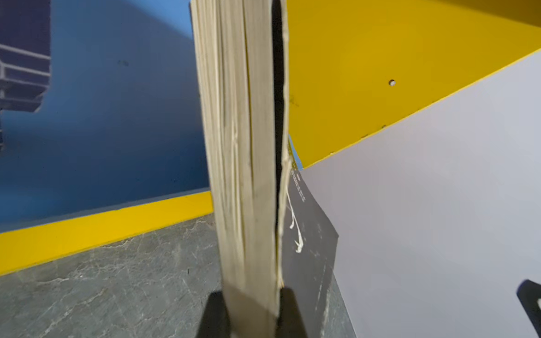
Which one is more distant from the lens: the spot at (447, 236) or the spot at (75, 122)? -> the spot at (447, 236)
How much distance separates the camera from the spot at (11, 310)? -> roughly 8.9 inches
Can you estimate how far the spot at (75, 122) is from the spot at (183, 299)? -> roughly 9.7 inches
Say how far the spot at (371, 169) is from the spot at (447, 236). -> roughly 6.5 inches
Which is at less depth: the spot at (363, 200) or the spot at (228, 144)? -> the spot at (228, 144)
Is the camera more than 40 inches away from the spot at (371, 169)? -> no
